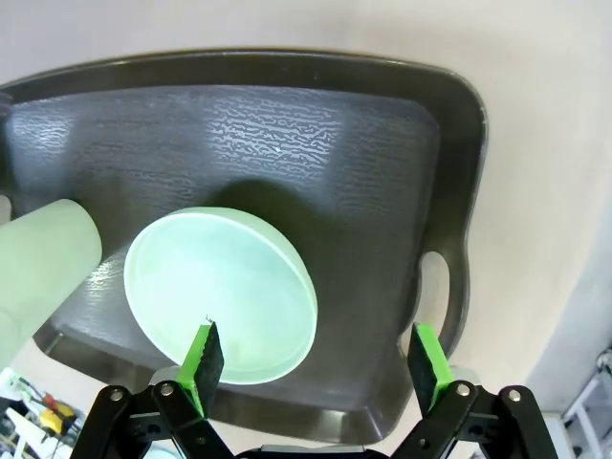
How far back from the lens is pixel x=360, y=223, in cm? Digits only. 20.6
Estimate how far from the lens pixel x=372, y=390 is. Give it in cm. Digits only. 26.5
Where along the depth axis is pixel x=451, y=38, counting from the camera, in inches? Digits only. 6.1
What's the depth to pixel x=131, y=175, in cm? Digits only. 21.1
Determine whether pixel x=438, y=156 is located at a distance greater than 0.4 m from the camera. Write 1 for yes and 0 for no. 0
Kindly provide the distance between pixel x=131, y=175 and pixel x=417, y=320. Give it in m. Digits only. 0.218
